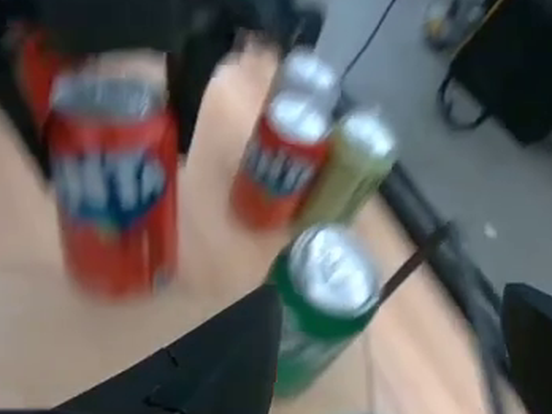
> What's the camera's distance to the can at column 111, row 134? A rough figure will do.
The range from the camera to the can at column 111, row 134 is 249 millimeters.
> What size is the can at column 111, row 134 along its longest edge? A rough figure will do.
The actual length of the can at column 111, row 134 is close to 126 millimeters.
